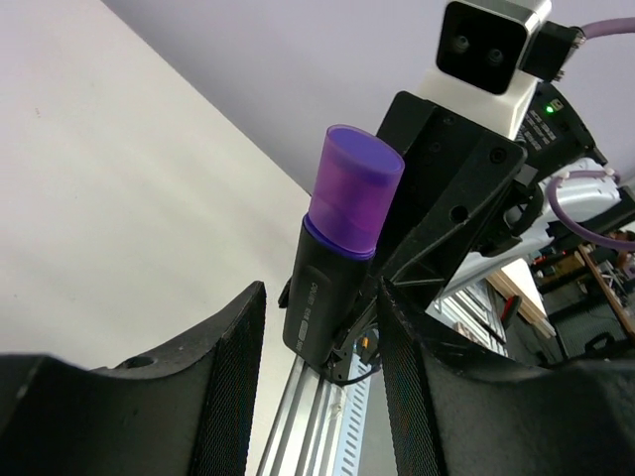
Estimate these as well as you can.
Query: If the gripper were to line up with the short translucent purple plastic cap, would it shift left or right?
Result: Right
